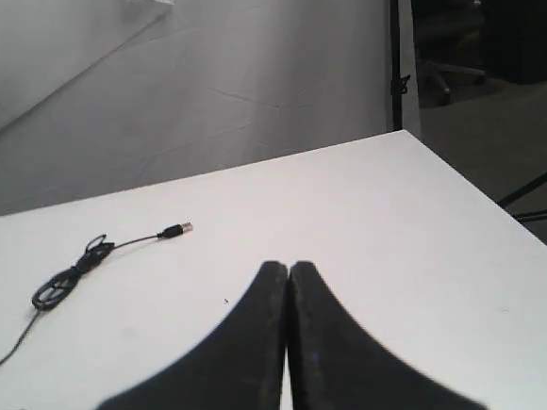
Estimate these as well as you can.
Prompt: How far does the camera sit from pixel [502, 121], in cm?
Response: 237.7 cm.

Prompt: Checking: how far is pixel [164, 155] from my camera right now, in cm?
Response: 107.7 cm.

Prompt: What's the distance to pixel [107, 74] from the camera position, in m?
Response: 0.969 m.

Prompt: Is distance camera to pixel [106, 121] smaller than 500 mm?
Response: No.

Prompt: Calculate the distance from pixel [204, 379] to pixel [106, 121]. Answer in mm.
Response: 1039 mm.

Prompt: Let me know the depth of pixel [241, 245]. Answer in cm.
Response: 48.7 cm.

